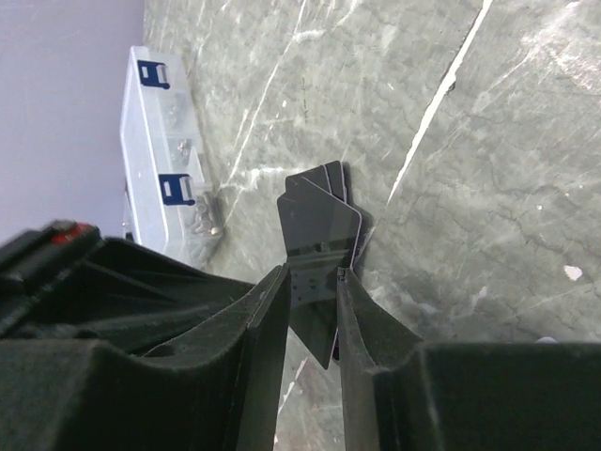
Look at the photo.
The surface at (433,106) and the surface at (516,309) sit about 7.4 cm from each other.
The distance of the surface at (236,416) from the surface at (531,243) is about 9.4 cm.
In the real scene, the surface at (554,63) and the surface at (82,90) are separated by 64.4 cm, point to point.
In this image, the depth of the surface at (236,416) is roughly 6.8 cm.
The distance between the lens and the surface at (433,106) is 14.1 cm.
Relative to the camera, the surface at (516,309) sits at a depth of 11.9 cm.
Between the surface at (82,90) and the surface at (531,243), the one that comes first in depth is the surface at (531,243).
